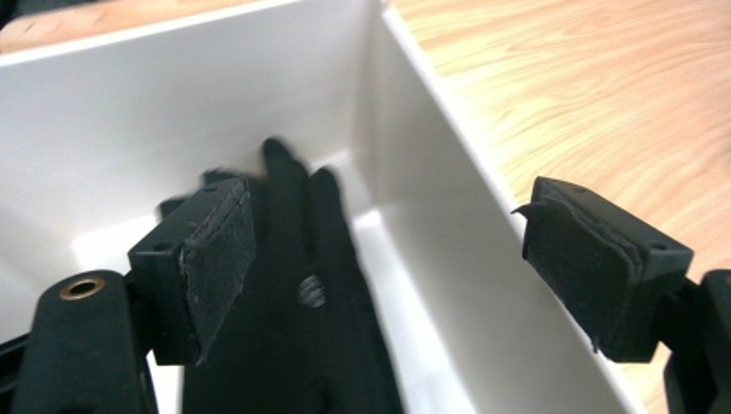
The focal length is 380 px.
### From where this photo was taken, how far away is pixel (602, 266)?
Pixel (602, 266) is at a depth of 7.6 cm.

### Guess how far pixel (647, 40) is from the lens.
Looking through the camera, pixel (647, 40) is about 40.8 cm away.

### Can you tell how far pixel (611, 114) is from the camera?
The depth at pixel (611, 114) is 35.7 cm.

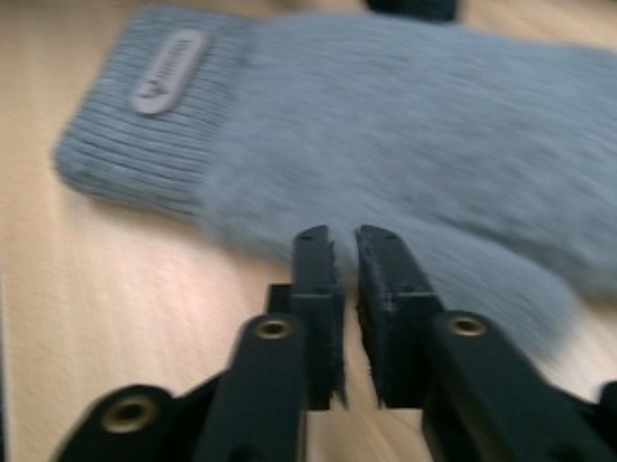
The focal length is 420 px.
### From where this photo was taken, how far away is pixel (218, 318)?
Pixel (218, 318) is at a depth of 13.5 cm.

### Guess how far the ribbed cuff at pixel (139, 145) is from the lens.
Looking through the camera, the ribbed cuff at pixel (139, 145) is about 14.6 cm away.

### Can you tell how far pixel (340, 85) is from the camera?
The depth at pixel (340, 85) is 14.6 cm.

